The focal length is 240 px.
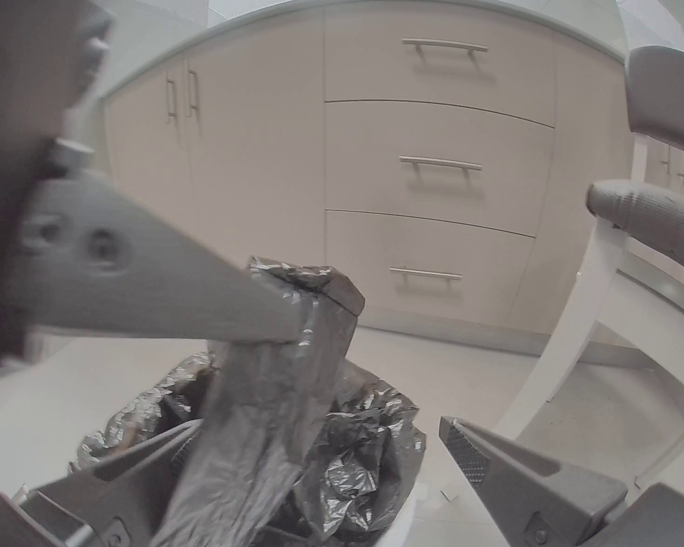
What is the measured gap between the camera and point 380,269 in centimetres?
55.2

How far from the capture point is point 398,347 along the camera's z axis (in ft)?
2.026

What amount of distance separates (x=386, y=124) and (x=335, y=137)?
0.338ft

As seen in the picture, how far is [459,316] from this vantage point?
0.549 m

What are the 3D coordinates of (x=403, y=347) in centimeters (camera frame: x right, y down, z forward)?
(16.7, 19.6, 61.9)

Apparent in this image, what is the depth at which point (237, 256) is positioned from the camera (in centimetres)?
62.9

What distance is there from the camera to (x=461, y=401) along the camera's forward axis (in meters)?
0.455

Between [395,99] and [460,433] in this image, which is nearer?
[460,433]

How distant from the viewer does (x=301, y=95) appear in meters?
0.434

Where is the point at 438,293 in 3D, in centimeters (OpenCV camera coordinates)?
(22.4, 4.4, 54.1)

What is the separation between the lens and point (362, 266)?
0.560 meters

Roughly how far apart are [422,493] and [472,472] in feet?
1.218

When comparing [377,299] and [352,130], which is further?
[377,299]

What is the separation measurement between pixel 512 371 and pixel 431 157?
557 millimetres

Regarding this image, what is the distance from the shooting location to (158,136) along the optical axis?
0.528m

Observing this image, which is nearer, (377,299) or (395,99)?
(395,99)

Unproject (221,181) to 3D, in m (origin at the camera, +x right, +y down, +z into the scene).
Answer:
(-0.297, -0.238, 0.548)

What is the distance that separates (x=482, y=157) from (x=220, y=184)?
58.6cm

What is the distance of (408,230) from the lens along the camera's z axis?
50.2 cm

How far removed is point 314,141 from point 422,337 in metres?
0.569

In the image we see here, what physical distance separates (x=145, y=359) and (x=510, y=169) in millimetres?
962
